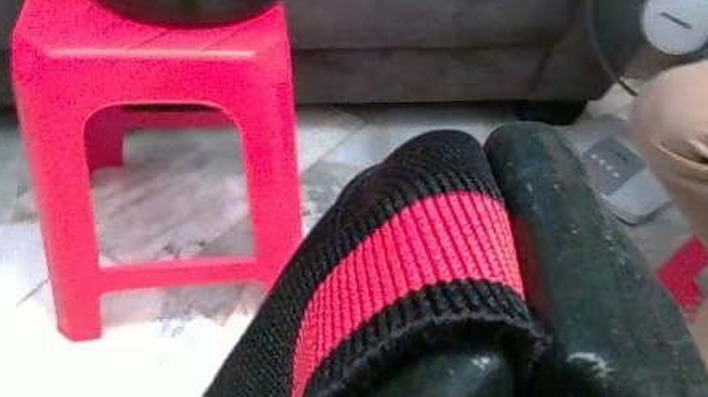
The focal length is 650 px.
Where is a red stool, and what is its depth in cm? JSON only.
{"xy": [88, 63], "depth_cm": 60.7}
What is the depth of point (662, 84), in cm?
74.9
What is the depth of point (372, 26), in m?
1.003
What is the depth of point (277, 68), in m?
0.659
